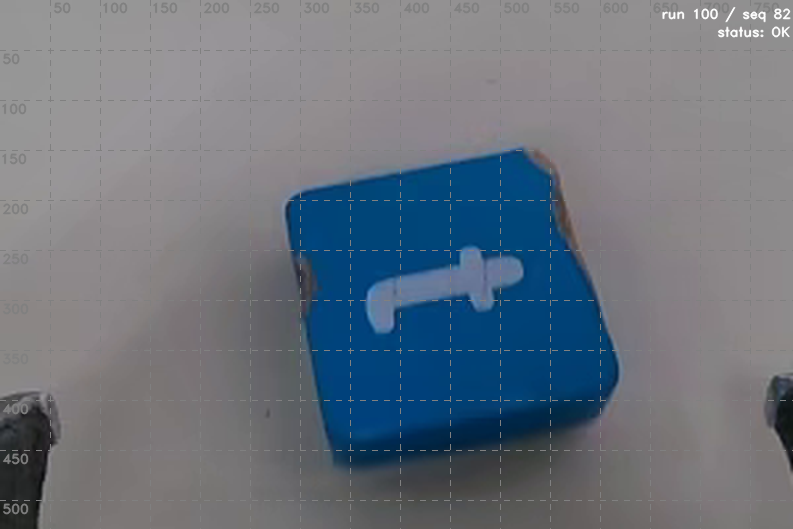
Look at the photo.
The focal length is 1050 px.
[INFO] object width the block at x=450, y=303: 2.9 cm
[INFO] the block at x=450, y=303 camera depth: 10.6 cm
